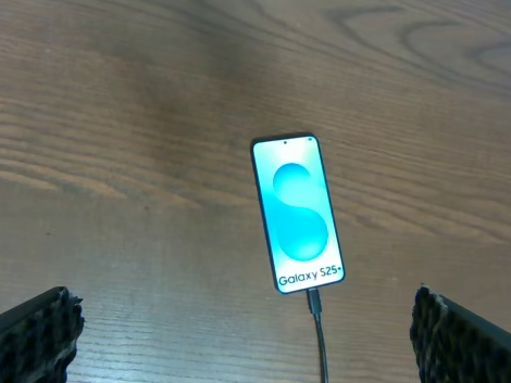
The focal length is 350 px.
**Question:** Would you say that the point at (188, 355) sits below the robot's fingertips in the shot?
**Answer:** Yes.

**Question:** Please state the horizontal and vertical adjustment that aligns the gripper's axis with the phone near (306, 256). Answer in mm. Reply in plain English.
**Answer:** You'd move 57 mm to the right and 148 mm down.

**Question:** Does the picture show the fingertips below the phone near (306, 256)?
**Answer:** Yes.

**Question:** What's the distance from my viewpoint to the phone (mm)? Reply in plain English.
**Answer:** 358 mm, roughly.

